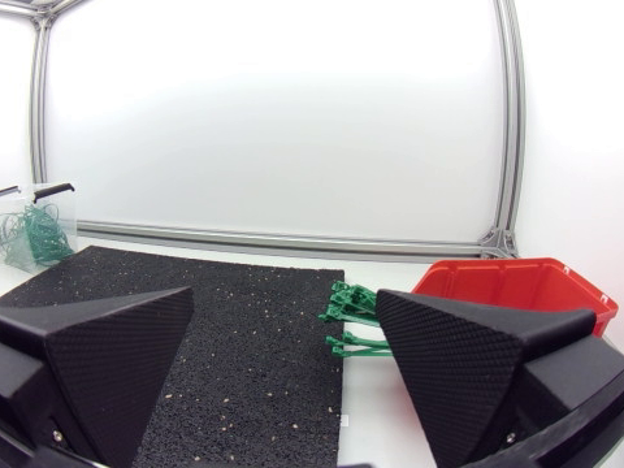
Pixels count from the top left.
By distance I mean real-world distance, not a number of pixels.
The vector from the spot at (53, 92) to the spot at (289, 254) has a length of 910 mm.
Out of the spot at (147, 228) and the spot at (329, 50), the one further from the camera is the spot at (147, 228).
The spot at (217, 60) has a depth from the camera of 549 mm.
